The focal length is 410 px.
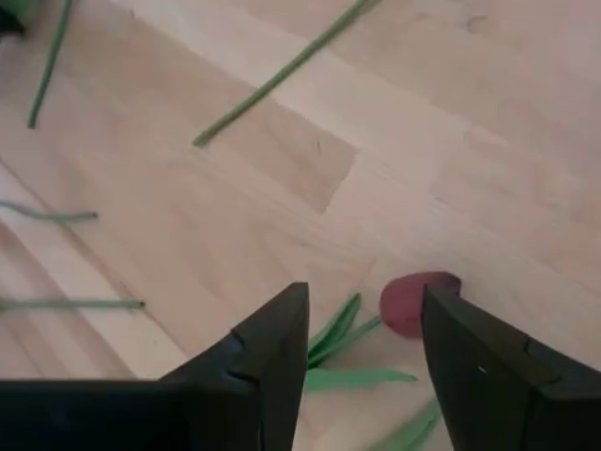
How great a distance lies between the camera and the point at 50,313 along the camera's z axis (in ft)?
1.233

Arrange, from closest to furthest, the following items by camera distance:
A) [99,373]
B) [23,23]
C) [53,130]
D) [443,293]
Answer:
[443,293] → [99,373] → [53,130] → [23,23]

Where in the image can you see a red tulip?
[418,302]

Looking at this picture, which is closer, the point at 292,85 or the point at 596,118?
the point at 596,118

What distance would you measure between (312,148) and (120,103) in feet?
0.635

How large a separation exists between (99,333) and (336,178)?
239mm

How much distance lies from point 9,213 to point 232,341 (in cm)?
44.3

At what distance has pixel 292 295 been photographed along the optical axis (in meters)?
0.095

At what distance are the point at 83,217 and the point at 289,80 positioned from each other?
0.727 feet

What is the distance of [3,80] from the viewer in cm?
44.6

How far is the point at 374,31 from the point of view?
263 millimetres

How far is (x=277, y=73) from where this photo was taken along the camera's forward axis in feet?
0.964

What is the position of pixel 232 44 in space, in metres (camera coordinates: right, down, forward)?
(-0.052, -0.139, 0.314)

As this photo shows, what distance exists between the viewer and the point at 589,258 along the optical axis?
7.83 inches

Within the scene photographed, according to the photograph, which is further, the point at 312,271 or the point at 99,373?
the point at 99,373

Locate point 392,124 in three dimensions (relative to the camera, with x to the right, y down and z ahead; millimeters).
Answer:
(58, -64, 252)

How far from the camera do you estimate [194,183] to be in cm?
31.7

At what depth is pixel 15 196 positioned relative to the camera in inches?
16.39
